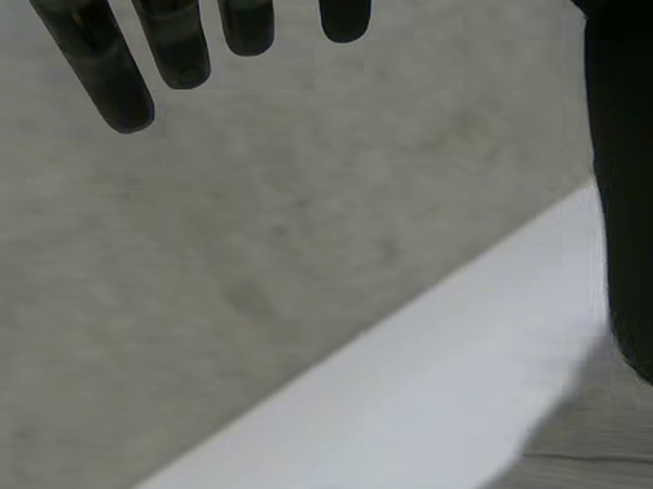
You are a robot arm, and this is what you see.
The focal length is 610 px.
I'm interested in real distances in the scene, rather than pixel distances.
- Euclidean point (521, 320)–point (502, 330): 2 centimeters
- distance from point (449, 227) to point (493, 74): 22 centimeters
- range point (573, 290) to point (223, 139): 39 centimeters
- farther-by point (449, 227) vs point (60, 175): 18 centimeters
